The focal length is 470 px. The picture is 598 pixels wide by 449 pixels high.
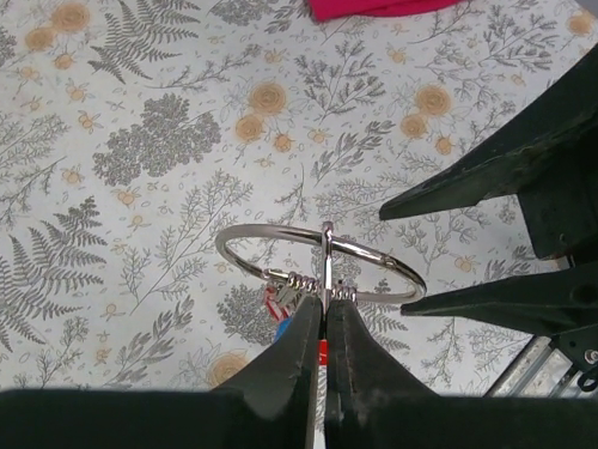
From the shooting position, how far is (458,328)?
1.433 ft

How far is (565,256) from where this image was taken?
8.43 inches

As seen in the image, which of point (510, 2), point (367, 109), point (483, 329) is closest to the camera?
point (483, 329)

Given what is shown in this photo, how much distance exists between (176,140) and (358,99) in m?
0.198

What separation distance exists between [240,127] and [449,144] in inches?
8.81

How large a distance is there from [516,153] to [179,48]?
0.437 m

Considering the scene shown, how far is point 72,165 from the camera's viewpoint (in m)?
0.485

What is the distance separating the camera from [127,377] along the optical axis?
420 millimetres

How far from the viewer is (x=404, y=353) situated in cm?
42.9

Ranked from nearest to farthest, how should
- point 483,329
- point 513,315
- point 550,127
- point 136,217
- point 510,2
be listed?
point 550,127
point 513,315
point 483,329
point 136,217
point 510,2

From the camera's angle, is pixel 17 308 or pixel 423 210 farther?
pixel 17 308

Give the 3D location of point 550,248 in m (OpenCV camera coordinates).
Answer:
(0.123, 0.011, 0.217)

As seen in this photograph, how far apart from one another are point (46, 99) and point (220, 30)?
0.198m

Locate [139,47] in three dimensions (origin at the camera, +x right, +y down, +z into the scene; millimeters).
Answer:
(-173, -193, 530)

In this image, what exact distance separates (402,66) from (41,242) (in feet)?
1.372

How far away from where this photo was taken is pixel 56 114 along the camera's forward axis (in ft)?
1.648

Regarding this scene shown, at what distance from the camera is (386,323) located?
1.436 ft

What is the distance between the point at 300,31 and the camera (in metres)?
0.541

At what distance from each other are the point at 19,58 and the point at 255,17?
0.255 metres

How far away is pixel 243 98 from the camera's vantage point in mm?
512

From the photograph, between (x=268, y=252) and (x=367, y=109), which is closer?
(x=268, y=252)

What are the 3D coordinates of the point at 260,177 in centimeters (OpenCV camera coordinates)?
(-3.9, -4.7, 48.3)

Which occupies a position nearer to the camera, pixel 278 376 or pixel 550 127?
pixel 278 376
